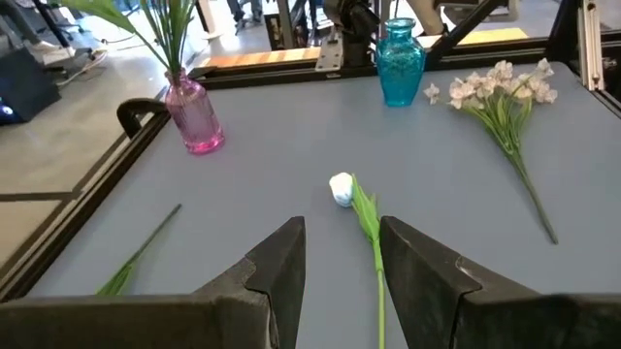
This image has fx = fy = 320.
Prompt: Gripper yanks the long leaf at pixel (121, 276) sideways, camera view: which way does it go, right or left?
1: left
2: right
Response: 2

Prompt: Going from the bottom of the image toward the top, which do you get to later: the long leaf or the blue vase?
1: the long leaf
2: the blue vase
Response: 2

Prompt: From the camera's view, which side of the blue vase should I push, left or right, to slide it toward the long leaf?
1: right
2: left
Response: 1

